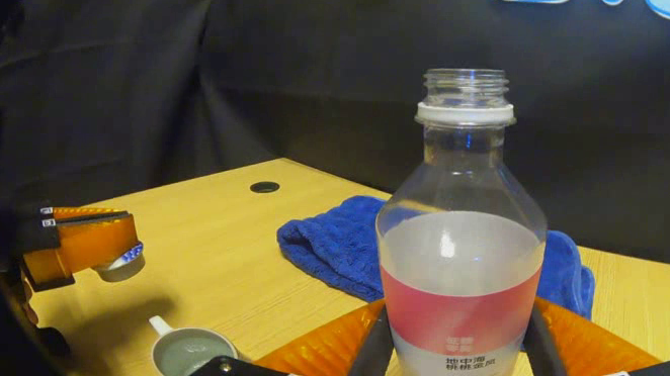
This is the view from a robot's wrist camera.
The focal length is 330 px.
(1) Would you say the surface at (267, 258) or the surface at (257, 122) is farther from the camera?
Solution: The surface at (257, 122)
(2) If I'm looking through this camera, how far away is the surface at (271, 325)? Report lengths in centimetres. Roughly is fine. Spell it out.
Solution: Twenty-five centimetres
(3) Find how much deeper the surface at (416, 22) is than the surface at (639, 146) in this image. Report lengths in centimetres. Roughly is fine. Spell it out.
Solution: Sixteen centimetres
